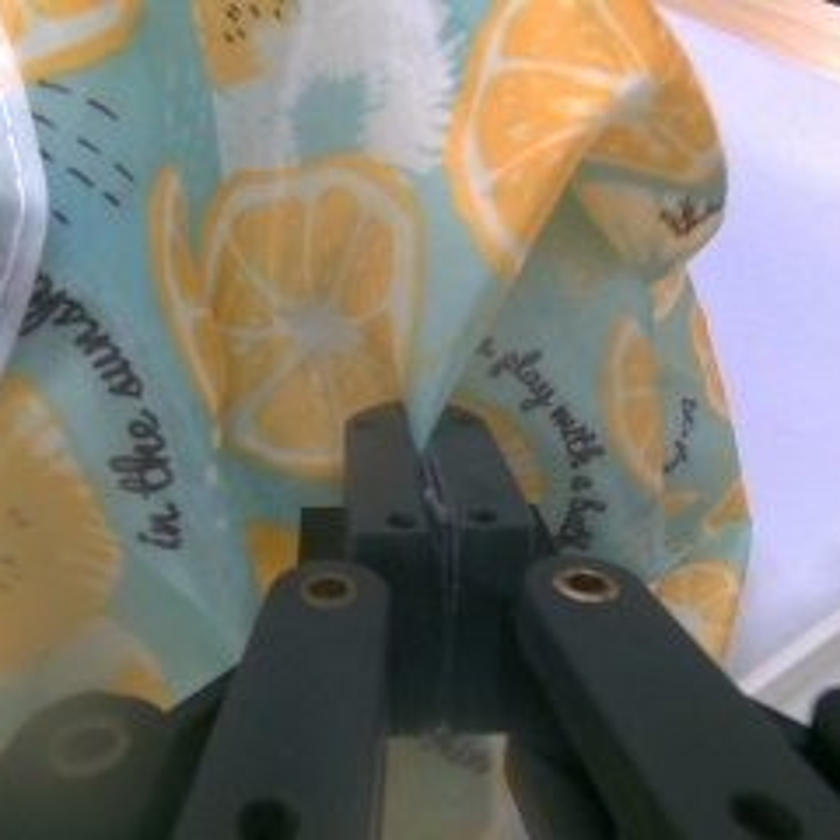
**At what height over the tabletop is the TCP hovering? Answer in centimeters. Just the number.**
17.1

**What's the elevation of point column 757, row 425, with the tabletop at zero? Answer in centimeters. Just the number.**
0.0

